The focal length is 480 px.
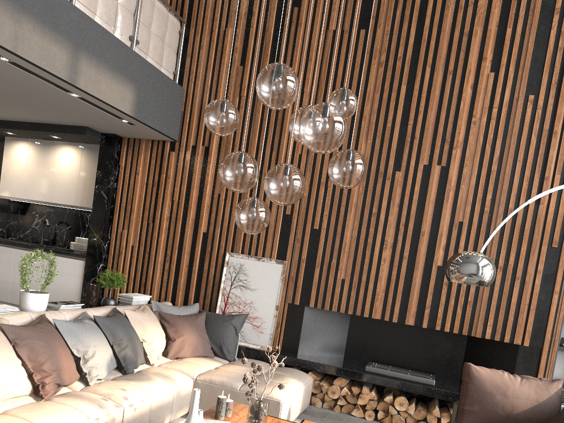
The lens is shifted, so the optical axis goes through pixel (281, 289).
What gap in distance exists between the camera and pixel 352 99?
2.57m

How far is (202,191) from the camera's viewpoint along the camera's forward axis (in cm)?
558

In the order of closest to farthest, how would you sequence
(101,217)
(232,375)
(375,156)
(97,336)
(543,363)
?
(97,336) → (232,375) → (543,363) → (375,156) → (101,217)

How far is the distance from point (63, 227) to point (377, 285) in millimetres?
4524

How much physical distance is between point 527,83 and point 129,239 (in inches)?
180

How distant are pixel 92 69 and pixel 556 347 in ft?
16.0

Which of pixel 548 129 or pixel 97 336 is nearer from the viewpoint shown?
pixel 97 336

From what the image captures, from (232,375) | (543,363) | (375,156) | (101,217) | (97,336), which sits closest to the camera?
(97,336)

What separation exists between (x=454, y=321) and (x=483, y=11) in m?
3.00

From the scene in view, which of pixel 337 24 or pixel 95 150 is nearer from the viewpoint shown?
pixel 337 24

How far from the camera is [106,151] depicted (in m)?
5.81

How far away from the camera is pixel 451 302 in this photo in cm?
474

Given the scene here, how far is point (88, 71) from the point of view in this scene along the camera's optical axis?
4.16m

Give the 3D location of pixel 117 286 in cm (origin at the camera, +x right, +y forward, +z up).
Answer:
(-164, 482, 4)

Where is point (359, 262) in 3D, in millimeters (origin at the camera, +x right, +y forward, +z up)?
(812, 5025, 281)

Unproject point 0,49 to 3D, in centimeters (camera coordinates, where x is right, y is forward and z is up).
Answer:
(-201, 345, 172)

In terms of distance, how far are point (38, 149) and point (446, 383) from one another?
19.2 feet

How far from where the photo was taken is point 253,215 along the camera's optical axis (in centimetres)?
302

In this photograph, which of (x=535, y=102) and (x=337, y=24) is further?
(x=337, y=24)

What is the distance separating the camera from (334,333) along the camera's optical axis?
215 inches

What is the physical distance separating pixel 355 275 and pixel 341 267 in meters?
0.16

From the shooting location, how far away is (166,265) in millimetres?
5729

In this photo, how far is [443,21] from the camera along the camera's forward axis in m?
4.72
